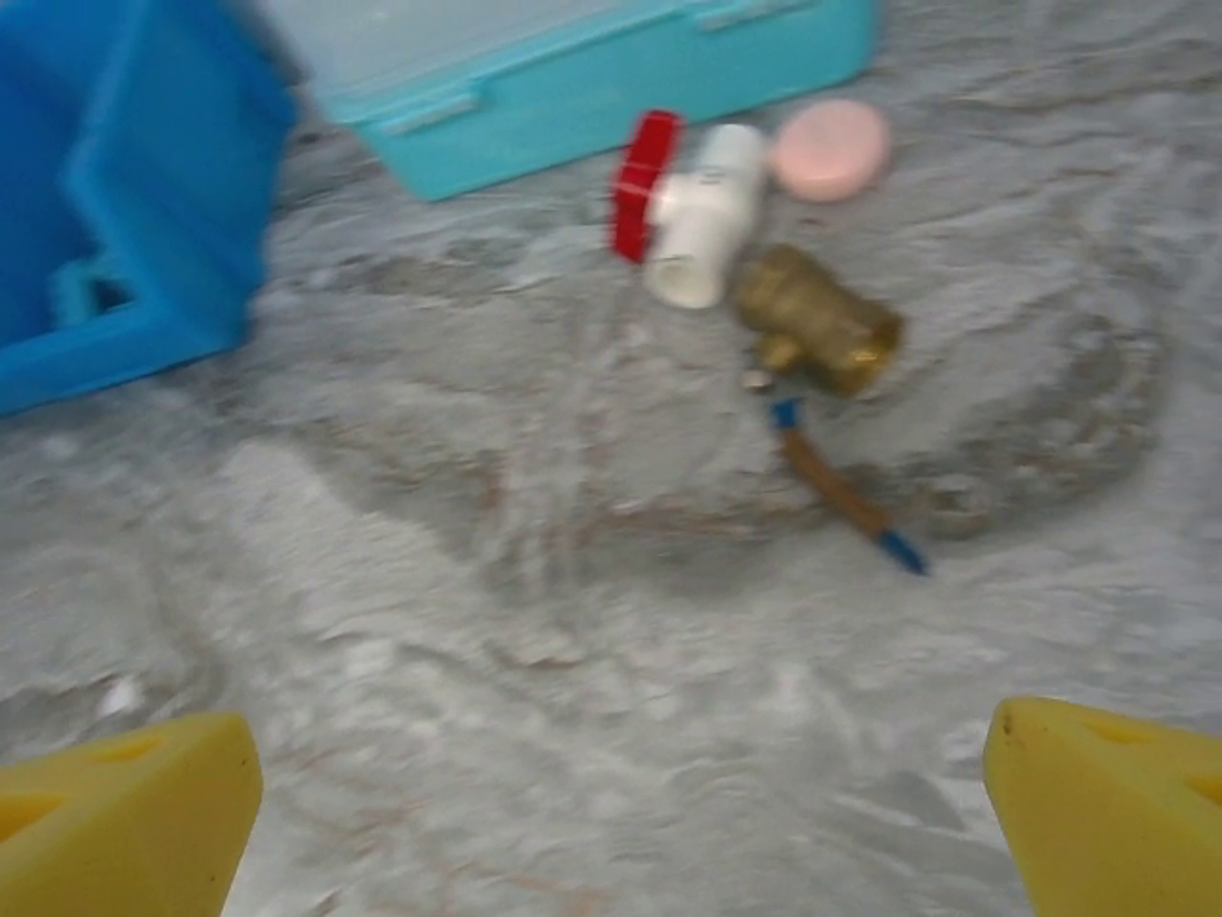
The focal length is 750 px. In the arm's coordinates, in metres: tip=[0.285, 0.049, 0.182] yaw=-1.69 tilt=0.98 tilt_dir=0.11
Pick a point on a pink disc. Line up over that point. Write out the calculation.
Pink disc: pixel (831, 151)
Spot straight below the gripper: (798, 810)
Offset right in the picture: about 0.051 m
Offset up in the picture: about 0.249 m
Picture right, in the arm's axes = (cos(yaw), sin(yaw)) = (cos(-1.69), sin(-1.69)) = (-0.119, -0.993)
Picture up, in the arm's axes = (-sin(yaw), cos(yaw)) = (0.993, -0.119)
Move = offset right * picture right + offset up * picture up = 0.051 * (-0.119, -0.993) + 0.249 * (0.993, -0.119) = (0.241, -0.080) m
New position = tip + move = (0.285, 0.049) + (0.241, -0.080) = (0.526, -0.031) m
Distance to move = sqrt(0.241^2 + (-0.080)^2) = 0.254 m
Lined up before the move (within 0.02 m)? 0.254 >= 0.02, so no
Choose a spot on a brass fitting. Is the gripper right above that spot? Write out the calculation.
Brass fitting: pixel (821, 325)
Spot straight below the gripper: (798, 810)
Offset right in the picture: about 0.033 m
Offset up in the picture: about 0.153 m
Picture right, in the arm's axes = (cos(yaw), sin(yaw)) = (cos(-1.69), sin(-1.69)) = (-0.119, -0.993)
Picture up, in the arm's axes = (-sin(yaw), cos(yaw)) = (0.993, -0.119)
Move = offset right * picture right + offset up * picture up = 0.033 * (-0.119, -0.993) + 0.153 * (0.993, -0.119) = (0.148, -0.051) m
New position = tip + move = (0.285, 0.049) + (0.148, -0.051) = (0.433, -0.002) m
Distance to move = sqrt(0.148^2 + (-0.051)^2) = 0.157 m
Lined up (within 0.02 m)? 0.157 >= 0.02, so no
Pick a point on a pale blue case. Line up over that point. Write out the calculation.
Pale blue case: pixel (575, 77)
Spot straight below the gripper: (798, 810)
Offset right in the picture: about -0.051 m
Offset up in the picture: about 0.300 m
Picture right, in the arm's axes = (cos(yaw), sin(yaw)) = (cos(-1.69), sin(-1.69)) = (-0.119, -0.993)
Picture up, in the arm's axes = (-sin(yaw), cos(yaw)) = (0.993, -0.119)
Move = offset right * picture right + offset up * picture up = -0.051 * (-0.119, -0.993) + 0.300 * (0.993, -0.119) = (0.304, 0.015) m
New position = tip + move = (0.285, 0.049) + (0.304, 0.015) = (0.589, 0.064) m
Distance to move = sqrt(0.304^2 + 0.015^2) = 0.304 m
Lined up before the move (within 0.02 m)? 0.304 >= 0.02, so no
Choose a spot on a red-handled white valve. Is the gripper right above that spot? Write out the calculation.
Red-handled white valve: pixel (678, 213)
Spot straight below the gripper: (798, 810)
Offset right in the picture: about -0.013 m
Offset up in the picture: about 0.220 m
Picture right, in the arm's axes = (cos(yaw), sin(yaw)) = (cos(-1.69), sin(-1.69)) = (-0.119, -0.993)
Picture up, in the arm's axes = (-sin(yaw), cos(yaw)) = (0.993, -0.119)
Move = offset right * picture right + offset up * picture up = -0.013 * (-0.119, -0.993) + 0.220 * (0.993, -0.119) = (0.220, -0.013) m
New position = tip + move = (0.285, 0.049) + (0.220, -0.013) = (0.505, 0.036) m
Distance to move = sqrt(0.220^2 + (-0.013)^2) = 0.220 m
Lined up (within 0.02 m)? 0.220 >= 0.02, so no
